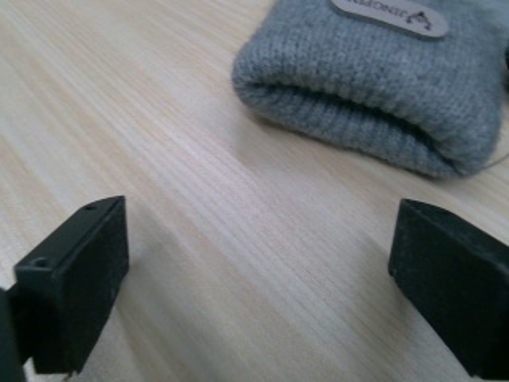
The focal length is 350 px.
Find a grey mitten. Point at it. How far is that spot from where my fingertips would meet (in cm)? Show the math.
Where the fingertips would meet: pixel (252, 211), depth ≈ 11.2 cm
Grey mitten: pixel (390, 93), depth ≈ 9.5 cm
Ahead = object depth - fingertip depth = 9.5 - 11.2 = -1.7 cm
Right of the fingertips ≈ 3.7 cm
Down from the fingertips ≈ -3.4 cm
Total distance = √(ahead² + right² + down²) = √((-1.7)² + 3.7² + (-3.4)²) = 5.3 cm
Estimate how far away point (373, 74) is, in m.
0.094
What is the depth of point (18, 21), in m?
0.162
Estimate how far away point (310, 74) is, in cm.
9.9
